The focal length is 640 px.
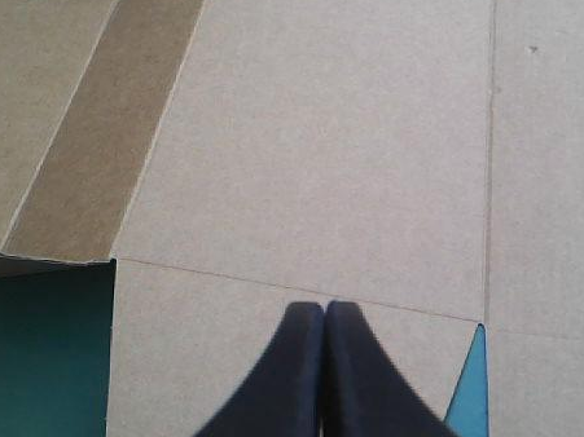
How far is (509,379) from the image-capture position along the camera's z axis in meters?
0.292

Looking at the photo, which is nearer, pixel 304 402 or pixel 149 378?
pixel 304 402

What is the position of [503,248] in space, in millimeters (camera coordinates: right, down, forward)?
(107, 15, 322)

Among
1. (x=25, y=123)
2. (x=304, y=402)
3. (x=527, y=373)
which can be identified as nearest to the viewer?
(x=304, y=402)

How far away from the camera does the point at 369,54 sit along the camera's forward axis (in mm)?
388

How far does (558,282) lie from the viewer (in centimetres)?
30.9

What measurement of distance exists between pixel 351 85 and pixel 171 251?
0.470 ft

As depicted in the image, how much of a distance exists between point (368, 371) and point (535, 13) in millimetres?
367

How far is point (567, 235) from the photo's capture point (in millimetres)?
320

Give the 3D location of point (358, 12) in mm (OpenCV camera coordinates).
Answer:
(43, -134, 407)

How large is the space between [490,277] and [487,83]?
12.2 cm

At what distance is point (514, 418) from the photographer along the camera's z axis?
283 mm

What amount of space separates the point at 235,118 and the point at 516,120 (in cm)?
16.2

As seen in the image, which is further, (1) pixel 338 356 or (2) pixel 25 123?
(2) pixel 25 123

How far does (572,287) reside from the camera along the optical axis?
307mm

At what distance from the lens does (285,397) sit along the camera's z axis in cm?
8.6

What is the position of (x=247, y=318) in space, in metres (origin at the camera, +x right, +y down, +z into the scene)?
(-0.021, 0.049, 0.317)

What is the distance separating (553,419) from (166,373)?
0.575ft

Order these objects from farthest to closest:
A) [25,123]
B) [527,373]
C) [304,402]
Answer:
[25,123]
[527,373]
[304,402]

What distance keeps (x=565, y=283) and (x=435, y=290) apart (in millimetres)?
62

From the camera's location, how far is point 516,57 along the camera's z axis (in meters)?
0.380

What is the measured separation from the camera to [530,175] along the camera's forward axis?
0.339m
